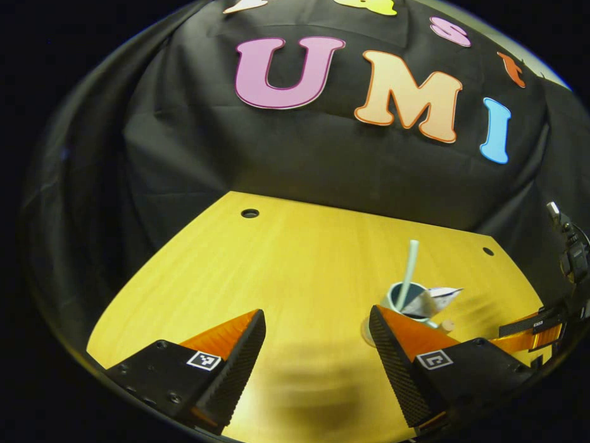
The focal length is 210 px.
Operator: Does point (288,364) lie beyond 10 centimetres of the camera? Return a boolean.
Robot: true
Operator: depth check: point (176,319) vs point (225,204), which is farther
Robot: point (225,204)
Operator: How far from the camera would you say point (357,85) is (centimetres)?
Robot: around 42.2 centimetres
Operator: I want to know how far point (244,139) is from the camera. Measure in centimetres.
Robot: around 57.5 centimetres
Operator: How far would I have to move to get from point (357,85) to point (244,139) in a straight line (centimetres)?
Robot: around 38.1 centimetres
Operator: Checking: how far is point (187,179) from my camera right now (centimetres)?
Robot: around 63.7 centimetres
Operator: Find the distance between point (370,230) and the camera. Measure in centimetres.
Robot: around 57.3 centimetres
